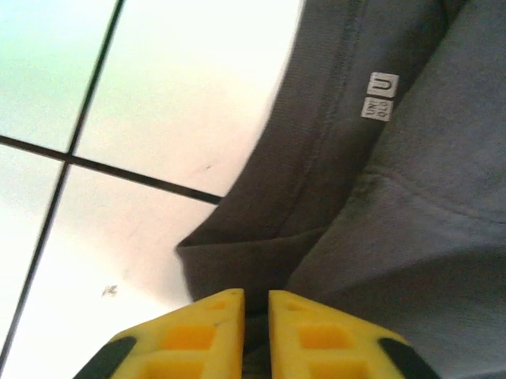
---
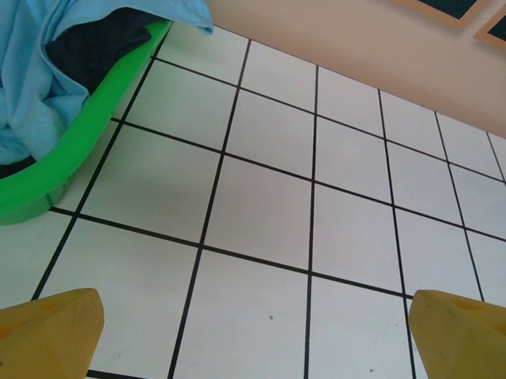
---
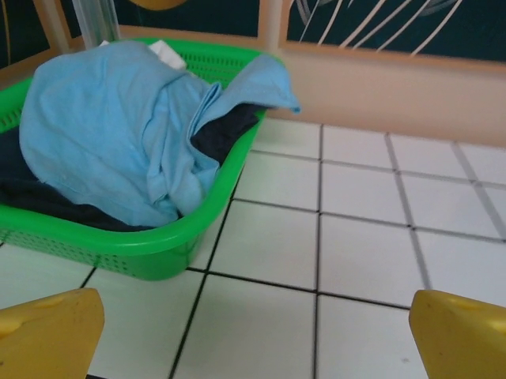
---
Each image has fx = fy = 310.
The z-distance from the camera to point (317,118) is 49.9cm.
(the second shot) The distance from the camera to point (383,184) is 36.1cm.
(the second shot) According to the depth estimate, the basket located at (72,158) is 16.1cm from the camera.
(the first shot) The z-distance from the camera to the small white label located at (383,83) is 12.5cm.
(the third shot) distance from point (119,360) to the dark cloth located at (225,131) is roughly 19.3cm
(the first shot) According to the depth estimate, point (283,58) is 13.1cm from the camera.
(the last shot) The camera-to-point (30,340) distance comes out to 6.6cm.
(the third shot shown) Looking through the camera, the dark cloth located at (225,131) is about 26.5cm away.
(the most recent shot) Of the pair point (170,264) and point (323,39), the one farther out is point (323,39).
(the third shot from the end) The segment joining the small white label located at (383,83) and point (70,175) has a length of 13.9cm.
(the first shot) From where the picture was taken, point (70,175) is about 13.8cm away.
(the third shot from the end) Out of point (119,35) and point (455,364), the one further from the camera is point (119,35).
